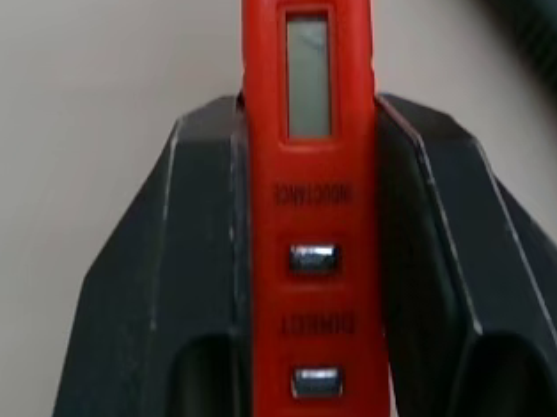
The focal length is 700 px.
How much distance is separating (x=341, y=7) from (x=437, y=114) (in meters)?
0.018

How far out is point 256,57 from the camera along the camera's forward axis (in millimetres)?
84

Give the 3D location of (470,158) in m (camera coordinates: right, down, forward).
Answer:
(0.019, -0.005, 0.070)

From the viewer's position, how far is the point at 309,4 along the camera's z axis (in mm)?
84

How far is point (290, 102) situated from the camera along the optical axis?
0.083 meters

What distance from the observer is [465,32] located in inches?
5.25

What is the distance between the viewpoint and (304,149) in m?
0.082

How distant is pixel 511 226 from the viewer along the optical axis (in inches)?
2.53

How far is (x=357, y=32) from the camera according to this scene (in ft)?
0.274

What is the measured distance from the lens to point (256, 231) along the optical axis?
0.268 ft

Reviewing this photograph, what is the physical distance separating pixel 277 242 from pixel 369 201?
1.2cm

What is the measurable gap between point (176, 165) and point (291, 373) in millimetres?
28

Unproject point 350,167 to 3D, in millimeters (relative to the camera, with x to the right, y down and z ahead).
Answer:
(8, -5, 81)

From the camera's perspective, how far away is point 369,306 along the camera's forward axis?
0.081m

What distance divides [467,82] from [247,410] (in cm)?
8.6

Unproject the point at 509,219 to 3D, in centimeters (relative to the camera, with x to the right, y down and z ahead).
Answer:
(2.1, 0.1, 6.5)

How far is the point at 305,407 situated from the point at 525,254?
0.033 meters
